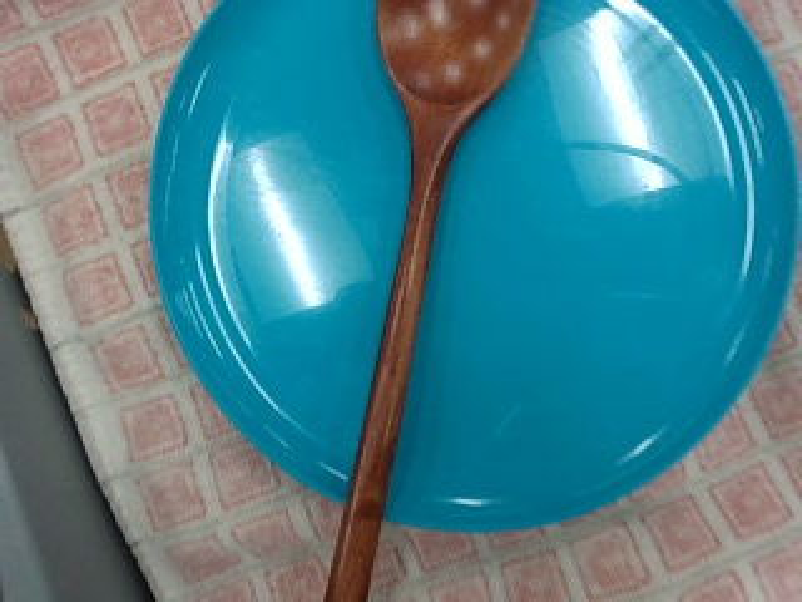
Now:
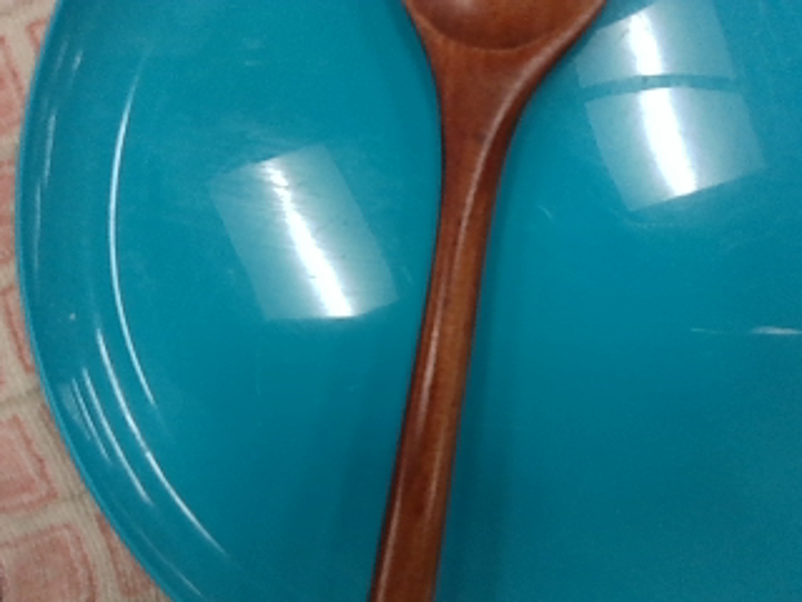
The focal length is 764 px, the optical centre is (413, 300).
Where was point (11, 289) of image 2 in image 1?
[138, 244]
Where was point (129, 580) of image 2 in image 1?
[209, 430]
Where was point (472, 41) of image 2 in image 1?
[429, 100]
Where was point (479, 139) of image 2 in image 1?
[433, 157]
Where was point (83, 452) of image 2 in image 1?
[188, 343]
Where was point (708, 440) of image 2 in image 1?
[565, 338]
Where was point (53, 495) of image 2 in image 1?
[162, 376]
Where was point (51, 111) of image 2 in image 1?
[177, 133]
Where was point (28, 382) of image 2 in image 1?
[150, 302]
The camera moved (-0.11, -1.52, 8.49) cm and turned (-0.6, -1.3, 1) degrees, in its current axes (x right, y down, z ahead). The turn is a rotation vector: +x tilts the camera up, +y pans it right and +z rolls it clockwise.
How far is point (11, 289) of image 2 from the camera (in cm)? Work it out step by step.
In image 1: (138, 244)
Lens distortion: small
Corrected for the turn = (138, 244) rotated by (0.6, 1.3, -1) degrees = (156, 241)
Disparity in x = 156 - 11 = 145 px
Pixels from centre = 156 - 413 = -257 px
Depth = (focal length * move right - pixels from centre * move ahead) / disparity = (764 * (-0.11) - (-257) * 8.49) / 145 = (-84.04 - (-2181.93)) / 145 = 2097.89 / 145 = 14.5 cm
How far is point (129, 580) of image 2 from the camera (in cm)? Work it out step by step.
In image 1: (209, 430)
Lens distortion: small
Corrected for the turn = (209, 430) rotated by (0.6, 1.3, -1) degrees = (230, 424)
Disparity in y = 424 - 580 = -156 px
Pixels from centre = 424 - 300 = 124 px
Depth = (focal length * move down - pixels from centre * move ahead) / disparity = (764 * (-1.52) - 124 * 8.49) / (-156) = (-1161.28 - 1052.76) / (-156) = -2214.04 / (-156) = 14.2 cm
